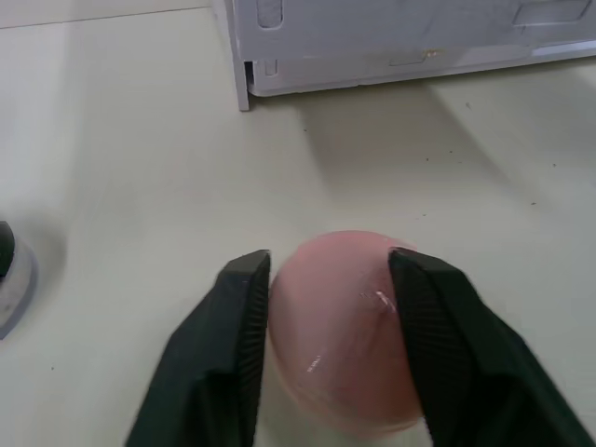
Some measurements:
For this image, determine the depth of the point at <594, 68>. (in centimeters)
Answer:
Looks like 20.6 cm.
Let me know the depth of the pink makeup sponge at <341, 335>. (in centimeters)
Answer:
The depth is 8.4 cm.
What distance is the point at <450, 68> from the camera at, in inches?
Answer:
7.3 in from the camera.
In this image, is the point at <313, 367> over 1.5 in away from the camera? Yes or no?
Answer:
yes
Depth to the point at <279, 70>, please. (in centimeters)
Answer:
16.0 cm or so.
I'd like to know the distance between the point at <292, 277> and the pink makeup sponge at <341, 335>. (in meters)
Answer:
Estimated: 0.019 m.
